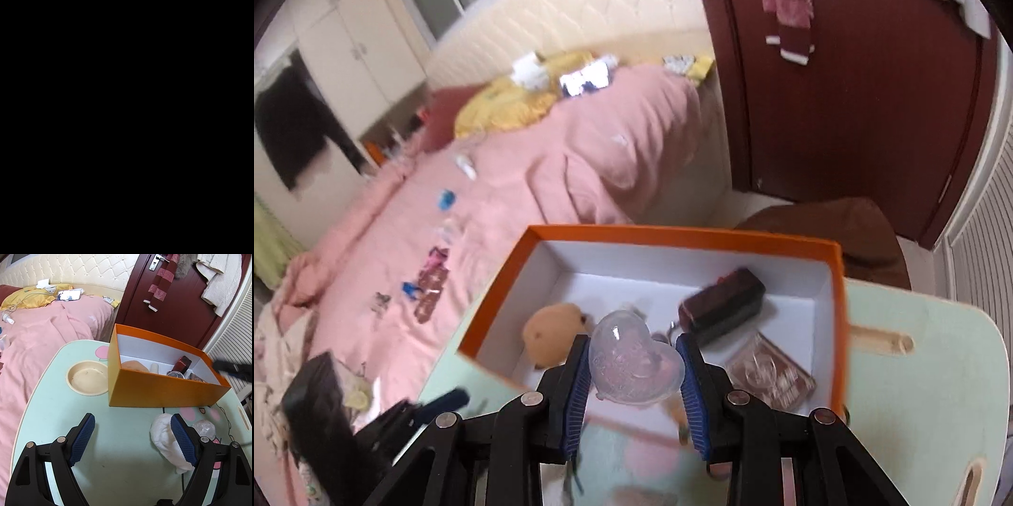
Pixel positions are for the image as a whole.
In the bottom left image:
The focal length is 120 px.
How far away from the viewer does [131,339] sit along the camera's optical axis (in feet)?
0.729

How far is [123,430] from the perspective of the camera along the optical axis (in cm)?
13.9

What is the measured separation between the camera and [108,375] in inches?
7.59

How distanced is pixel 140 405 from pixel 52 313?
555 millimetres

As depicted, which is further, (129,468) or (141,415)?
(141,415)

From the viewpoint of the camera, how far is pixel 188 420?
0.177 metres

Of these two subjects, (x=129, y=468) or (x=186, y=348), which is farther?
(x=186, y=348)

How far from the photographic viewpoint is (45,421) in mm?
114

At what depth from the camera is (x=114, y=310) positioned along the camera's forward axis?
2.574 ft

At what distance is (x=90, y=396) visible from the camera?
0.161 metres

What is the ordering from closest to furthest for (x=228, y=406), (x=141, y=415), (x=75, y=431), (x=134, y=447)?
(x=75, y=431) → (x=134, y=447) → (x=141, y=415) → (x=228, y=406)

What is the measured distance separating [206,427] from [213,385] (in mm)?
69

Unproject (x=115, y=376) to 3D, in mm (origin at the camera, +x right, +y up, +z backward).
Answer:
(-11, 4, -128)

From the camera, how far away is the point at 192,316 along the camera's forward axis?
72.6 cm

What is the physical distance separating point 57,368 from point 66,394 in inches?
2.34

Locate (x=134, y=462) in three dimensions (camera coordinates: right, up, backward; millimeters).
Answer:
(9, -94, -112)

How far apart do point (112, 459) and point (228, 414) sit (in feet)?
1.028
